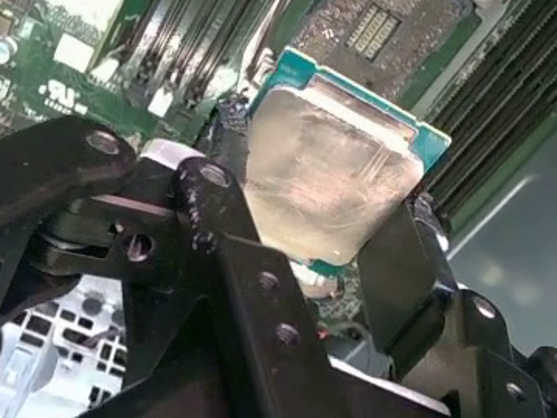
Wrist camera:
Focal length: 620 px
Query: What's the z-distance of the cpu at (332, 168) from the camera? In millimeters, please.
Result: It's roughly 144 millimeters from the lens.
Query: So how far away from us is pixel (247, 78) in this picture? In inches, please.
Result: It's 9.7 inches away.
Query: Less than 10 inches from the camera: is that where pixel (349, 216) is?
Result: yes
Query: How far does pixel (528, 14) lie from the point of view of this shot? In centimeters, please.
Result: Around 23.1 centimeters.
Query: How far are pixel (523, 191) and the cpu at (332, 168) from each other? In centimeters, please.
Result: Close to 15.1 centimeters.
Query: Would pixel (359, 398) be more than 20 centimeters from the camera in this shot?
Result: no
